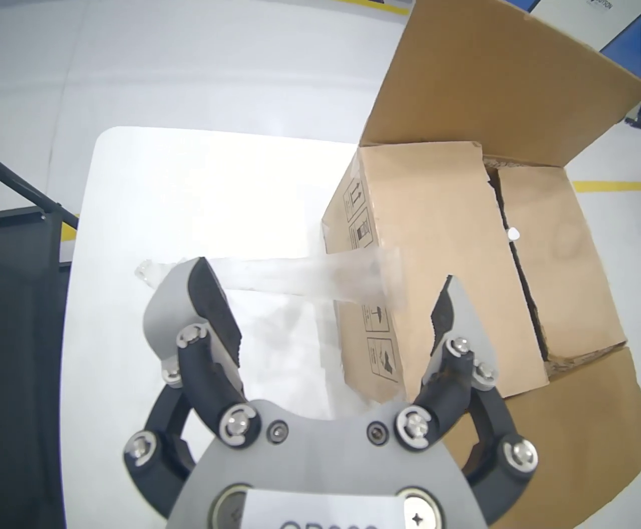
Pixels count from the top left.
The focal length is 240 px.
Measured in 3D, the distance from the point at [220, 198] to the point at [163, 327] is 302 mm.
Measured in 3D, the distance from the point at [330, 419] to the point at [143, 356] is 238 mm.
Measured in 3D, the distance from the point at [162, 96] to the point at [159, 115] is 114 mm.
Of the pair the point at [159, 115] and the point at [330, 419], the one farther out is the point at [159, 115].
